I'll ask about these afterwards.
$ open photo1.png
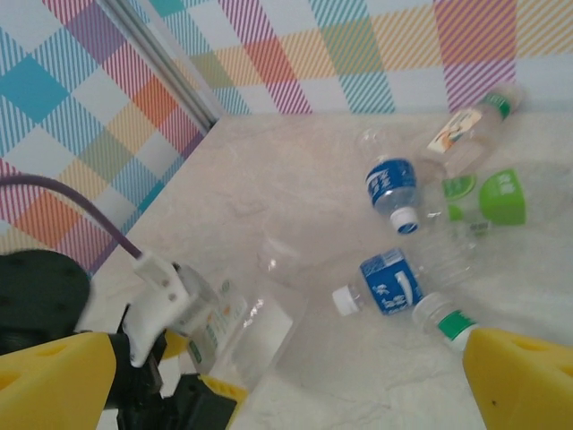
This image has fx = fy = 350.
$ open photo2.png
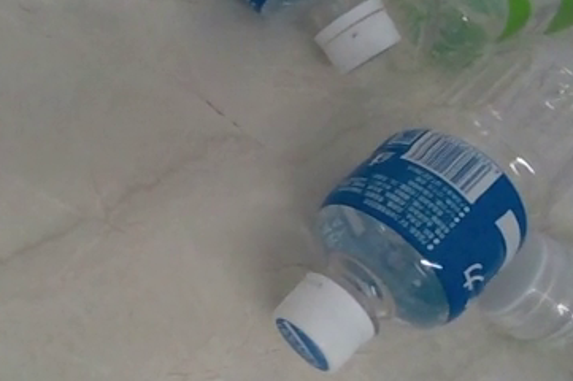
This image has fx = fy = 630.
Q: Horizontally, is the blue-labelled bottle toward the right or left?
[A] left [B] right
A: [B] right
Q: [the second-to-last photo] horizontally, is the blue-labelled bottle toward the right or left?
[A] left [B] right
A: [B] right
